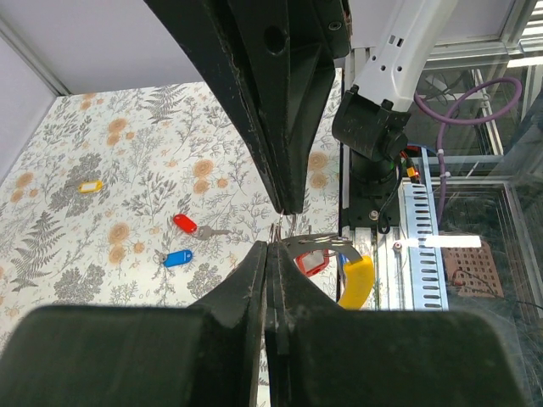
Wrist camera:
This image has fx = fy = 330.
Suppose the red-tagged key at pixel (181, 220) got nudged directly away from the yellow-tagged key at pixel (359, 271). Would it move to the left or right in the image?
Left.
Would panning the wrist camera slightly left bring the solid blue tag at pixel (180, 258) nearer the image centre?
Yes.
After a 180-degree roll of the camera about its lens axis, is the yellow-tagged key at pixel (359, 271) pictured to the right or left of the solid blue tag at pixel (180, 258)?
Left.
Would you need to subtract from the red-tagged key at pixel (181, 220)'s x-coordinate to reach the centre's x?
No.
